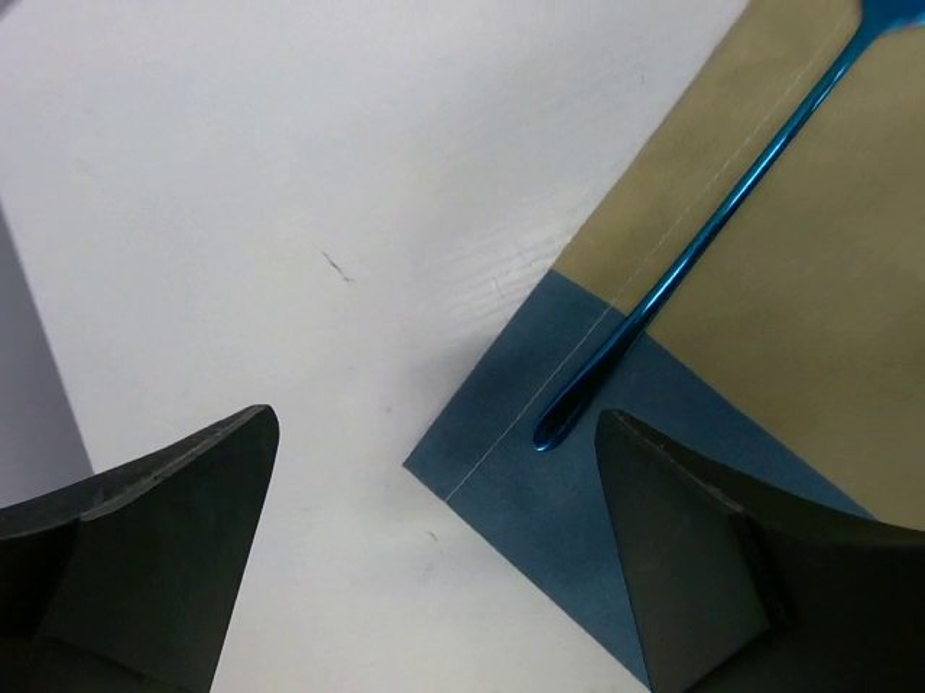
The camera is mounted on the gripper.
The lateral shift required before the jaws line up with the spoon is 3.8 cm right.
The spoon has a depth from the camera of 19.8 cm.
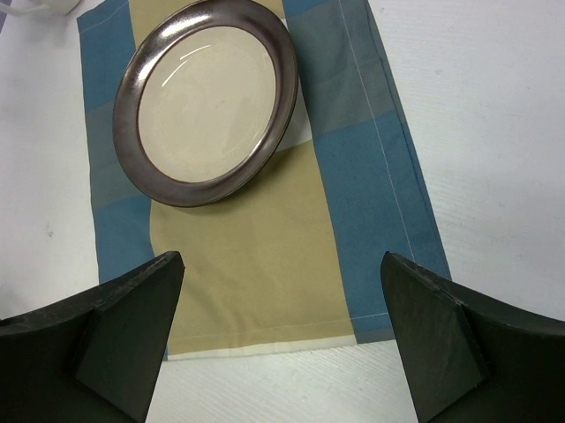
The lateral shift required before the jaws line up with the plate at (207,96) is 7.9 cm left.
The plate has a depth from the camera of 37.1 cm.
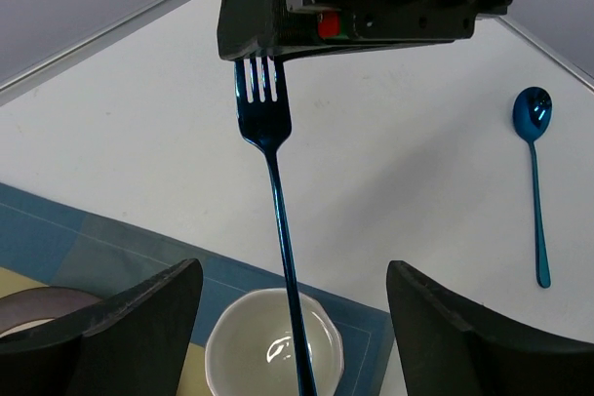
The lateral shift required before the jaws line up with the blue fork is 1.3 cm left.
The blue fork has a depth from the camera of 16.6 cm.
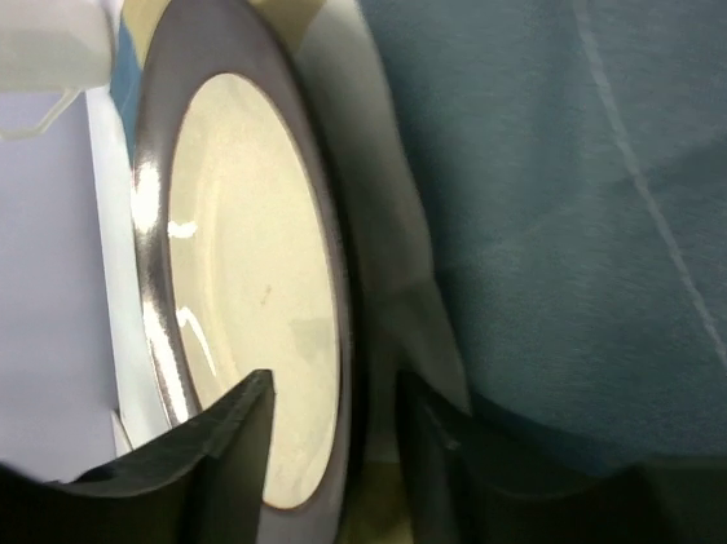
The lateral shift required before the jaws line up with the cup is 23.9 cm left.
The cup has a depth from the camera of 36.2 cm.
